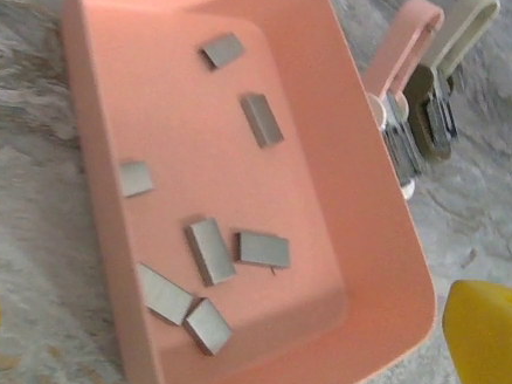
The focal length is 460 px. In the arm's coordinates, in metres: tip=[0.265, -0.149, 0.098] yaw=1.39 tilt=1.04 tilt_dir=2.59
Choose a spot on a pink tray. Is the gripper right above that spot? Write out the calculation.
Pink tray: pixel (318, 326)
Spot straight below the gripper: (134, 325)
Offset right in the picture ≈ 0.104 m
Offset up in the picture ≈ 0.008 m
Picture right, in the arm's axes = (cos(yaw), sin(yaw)) = (cos(1.39), sin(1.39)) = (0.180, 0.984)
Picture up, in the arm's axes = (-sin(yaw), cos(yaw)) = (-0.984, 0.180)
Move = offset right · picture right + offset up · picture up = 0.104 · (0.180, 0.984) + 0.008 · (-0.984, 0.180) = (0.011, 0.104) m
New position = tip + move = (0.265, -0.149) + (0.011, 0.104) = (0.276, -0.045) m
Length of the move = √(0.011² + 0.104²) = 0.105 m
Lined up (within 0.02 m)? 0.105 ≥ 0.02, so no
